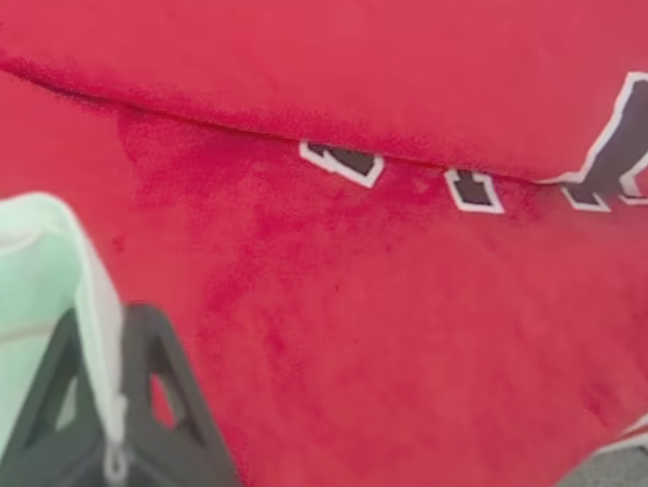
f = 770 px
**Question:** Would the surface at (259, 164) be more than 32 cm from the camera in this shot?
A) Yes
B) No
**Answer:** B) No

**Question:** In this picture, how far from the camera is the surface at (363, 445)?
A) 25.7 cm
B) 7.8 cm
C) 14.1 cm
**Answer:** C) 14.1 cm

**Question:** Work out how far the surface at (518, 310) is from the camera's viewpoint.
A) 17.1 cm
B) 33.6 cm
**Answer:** A) 17.1 cm

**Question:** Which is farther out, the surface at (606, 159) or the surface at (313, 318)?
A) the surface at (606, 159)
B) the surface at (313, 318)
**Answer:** A) the surface at (606, 159)

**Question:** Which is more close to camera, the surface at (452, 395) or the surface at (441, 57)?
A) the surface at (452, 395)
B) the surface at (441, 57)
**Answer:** A) the surface at (452, 395)

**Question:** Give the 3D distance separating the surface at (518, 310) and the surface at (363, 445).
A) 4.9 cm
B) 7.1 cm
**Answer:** A) 4.9 cm

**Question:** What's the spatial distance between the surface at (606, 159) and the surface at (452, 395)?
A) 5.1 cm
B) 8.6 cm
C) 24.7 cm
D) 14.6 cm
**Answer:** B) 8.6 cm

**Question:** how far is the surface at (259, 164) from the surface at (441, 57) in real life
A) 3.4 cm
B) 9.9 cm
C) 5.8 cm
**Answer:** C) 5.8 cm

